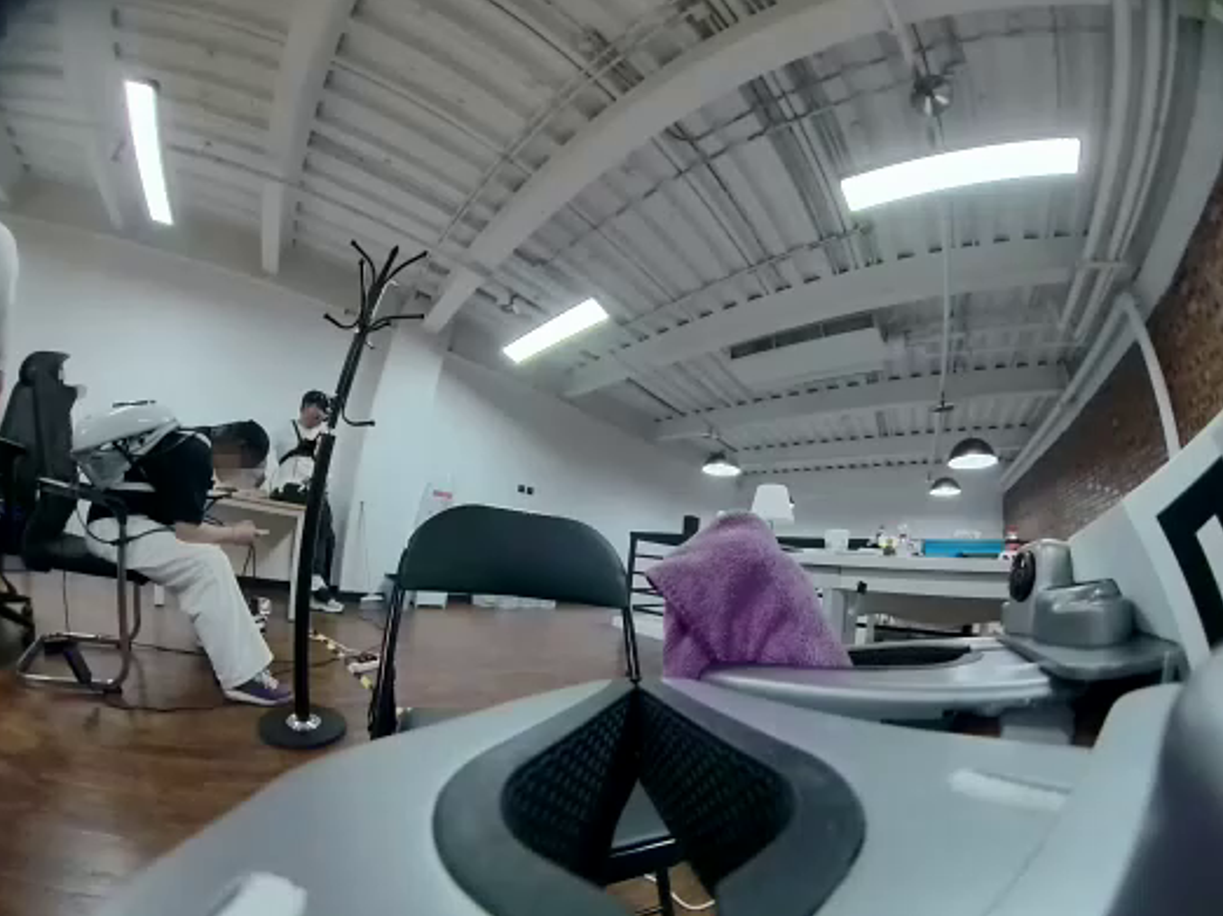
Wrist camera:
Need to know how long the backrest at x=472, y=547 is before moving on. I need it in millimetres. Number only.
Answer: 409
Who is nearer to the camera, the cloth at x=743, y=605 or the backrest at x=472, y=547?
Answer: cloth
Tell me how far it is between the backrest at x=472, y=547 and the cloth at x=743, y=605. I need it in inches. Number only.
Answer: 23.7
